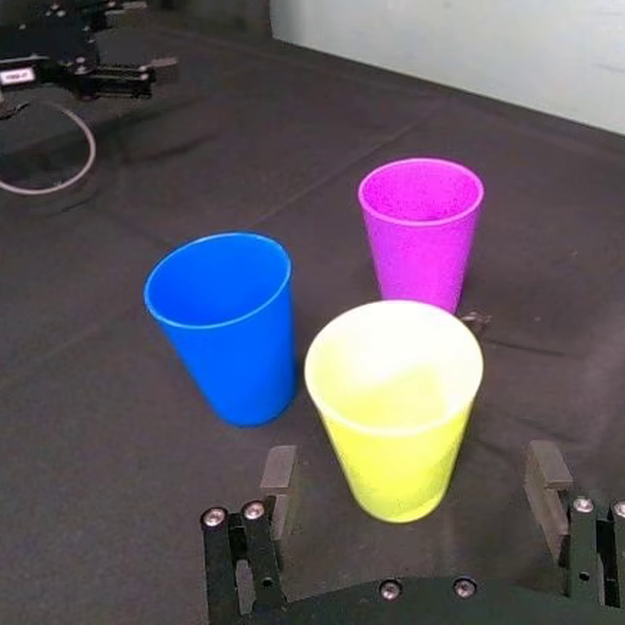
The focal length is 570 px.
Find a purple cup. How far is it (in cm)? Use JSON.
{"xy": [420, 202], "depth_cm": 33.3}
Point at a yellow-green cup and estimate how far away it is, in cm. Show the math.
Position in the image: (394, 366)
Edges: (354, 494), (414, 301)
Apparent size = √((414 - 354)² + (494 - 301)²) = 202 px
Actual size ≈ 8.6 cm
Depth = focal length · actual size / apparent size = 570 · 8.6 / 202 = 24.3 cm
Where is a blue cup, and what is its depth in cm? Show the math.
Position in the image: (220, 294)
Edges: (215, 236), (224, 419)
Apparent size = √((224 - 215)² + (419 - 236)²) = 183 px
Actual size ≈ 9.1 cm
Depth = focal length · actual size / apparent size = 570 · 9.1 / 183 = 28.3 cm
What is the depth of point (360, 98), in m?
0.584
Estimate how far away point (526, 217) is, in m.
0.411
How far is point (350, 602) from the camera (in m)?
0.119
